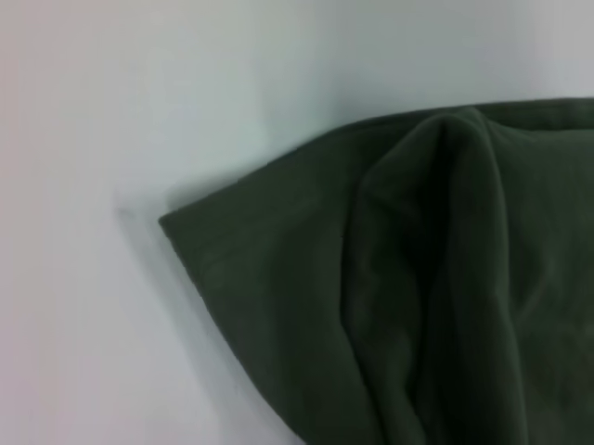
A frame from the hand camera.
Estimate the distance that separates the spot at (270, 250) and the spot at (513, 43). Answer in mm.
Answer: Roughly 153 mm
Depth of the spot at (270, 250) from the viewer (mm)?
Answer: Roughly 198 mm
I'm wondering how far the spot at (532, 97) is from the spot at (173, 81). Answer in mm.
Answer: Roughly 165 mm
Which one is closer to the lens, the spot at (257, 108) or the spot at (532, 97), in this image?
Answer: The spot at (257, 108)
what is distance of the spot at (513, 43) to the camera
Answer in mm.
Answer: Roughly 258 mm
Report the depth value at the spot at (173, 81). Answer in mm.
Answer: Roughly 190 mm
